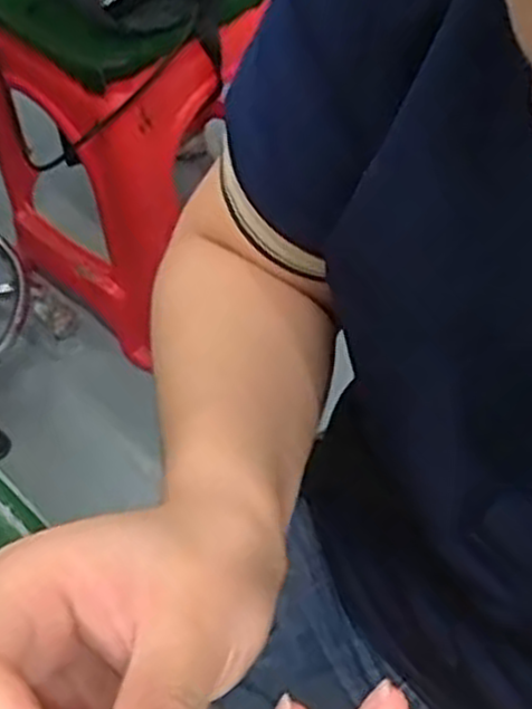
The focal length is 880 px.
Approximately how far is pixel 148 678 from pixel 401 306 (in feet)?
0.511

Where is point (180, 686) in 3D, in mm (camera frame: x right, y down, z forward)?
(-18, 70, 178)

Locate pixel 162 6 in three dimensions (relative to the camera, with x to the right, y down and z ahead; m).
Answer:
(-0.103, -0.342, 0.948)

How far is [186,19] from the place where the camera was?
949 millimetres

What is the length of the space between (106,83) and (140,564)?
32.02 inches

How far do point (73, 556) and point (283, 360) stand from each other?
0.496 ft

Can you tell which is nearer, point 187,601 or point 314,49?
point 187,601

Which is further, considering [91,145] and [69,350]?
[69,350]

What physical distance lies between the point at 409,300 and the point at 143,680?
6.10 inches

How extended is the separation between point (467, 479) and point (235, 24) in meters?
0.795

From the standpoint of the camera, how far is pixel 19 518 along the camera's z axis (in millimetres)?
301

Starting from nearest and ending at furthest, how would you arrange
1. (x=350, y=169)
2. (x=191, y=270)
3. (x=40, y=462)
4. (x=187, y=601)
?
(x=187, y=601) < (x=350, y=169) < (x=191, y=270) < (x=40, y=462)

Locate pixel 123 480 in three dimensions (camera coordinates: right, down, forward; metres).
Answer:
(-0.212, 0.190, 1.300)

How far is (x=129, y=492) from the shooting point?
4.262ft

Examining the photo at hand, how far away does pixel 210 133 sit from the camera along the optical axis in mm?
1426

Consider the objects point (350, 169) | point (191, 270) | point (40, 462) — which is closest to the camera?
point (350, 169)

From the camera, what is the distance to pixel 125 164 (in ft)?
3.299

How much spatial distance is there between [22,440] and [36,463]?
0.126 ft

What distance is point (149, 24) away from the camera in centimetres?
94.6

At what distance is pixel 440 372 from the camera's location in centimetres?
28.9

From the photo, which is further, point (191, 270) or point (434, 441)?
point (191, 270)

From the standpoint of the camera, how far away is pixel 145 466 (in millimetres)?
1319

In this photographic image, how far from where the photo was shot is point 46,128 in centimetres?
123.9
